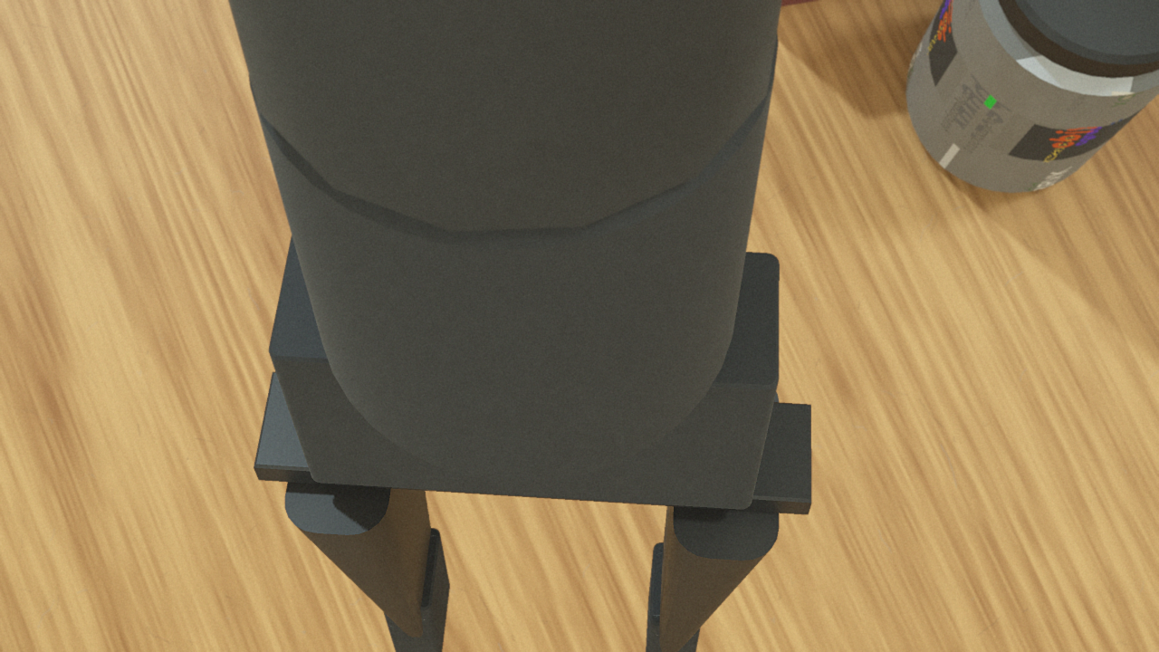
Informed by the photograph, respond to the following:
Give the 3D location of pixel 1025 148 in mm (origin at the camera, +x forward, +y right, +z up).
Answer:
(512, 147, 59)

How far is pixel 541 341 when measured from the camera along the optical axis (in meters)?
0.184

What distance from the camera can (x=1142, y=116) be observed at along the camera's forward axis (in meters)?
0.571

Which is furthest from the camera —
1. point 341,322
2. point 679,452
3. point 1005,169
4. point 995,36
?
point 1005,169

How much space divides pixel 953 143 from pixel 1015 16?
9.3 centimetres

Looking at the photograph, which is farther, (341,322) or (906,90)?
(906,90)

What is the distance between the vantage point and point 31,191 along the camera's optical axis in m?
0.568

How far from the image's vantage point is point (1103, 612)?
1.762 feet

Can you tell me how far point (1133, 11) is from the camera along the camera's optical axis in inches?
17.41

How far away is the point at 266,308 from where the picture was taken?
0.560m

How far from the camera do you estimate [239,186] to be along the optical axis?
1.865 feet

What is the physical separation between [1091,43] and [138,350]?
1.104ft

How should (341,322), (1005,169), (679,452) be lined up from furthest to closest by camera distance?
(1005,169) > (679,452) > (341,322)

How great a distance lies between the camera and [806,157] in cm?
56.9

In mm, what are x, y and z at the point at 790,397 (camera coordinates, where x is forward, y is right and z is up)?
(552, 75, -26)

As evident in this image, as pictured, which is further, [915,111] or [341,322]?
[915,111]

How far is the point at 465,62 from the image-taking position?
0.142 metres

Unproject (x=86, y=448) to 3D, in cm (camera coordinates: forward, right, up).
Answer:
(55.0, -17.4, -4.3)

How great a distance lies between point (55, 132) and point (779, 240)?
0.881ft

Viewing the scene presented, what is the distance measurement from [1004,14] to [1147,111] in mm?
144

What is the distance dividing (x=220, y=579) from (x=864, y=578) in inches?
8.81

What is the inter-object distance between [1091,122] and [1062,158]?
39 millimetres

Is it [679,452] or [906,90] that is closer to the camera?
[679,452]
